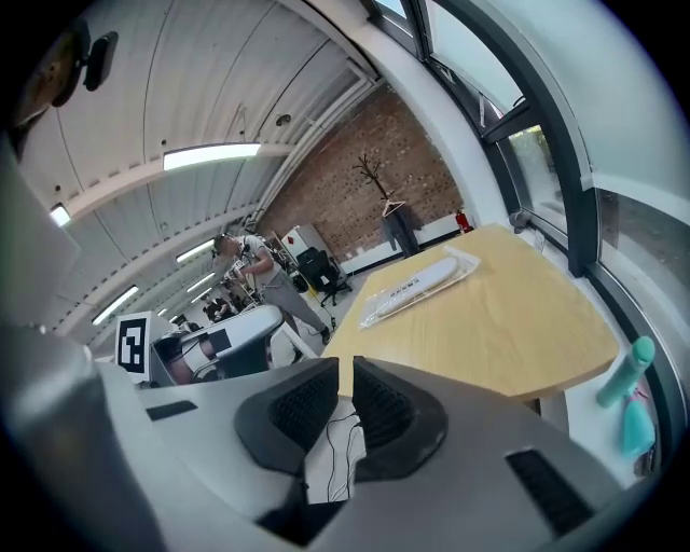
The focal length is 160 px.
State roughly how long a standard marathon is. A standard marathon is about 42.2 kilometres long.
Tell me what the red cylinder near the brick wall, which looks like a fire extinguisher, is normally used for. Putting out small fires
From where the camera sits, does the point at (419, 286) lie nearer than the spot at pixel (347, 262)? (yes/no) yes
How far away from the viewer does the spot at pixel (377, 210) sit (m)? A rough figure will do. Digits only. 2.7
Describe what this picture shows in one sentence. A fisheye view from a gripper shows a light wooden table by a window, with a plastic-wrapped white item on it and a person standing in a room with a brick wall behind.
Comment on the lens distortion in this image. Strong fisheye curving with dark corners
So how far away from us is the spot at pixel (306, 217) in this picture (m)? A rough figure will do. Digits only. 3.5
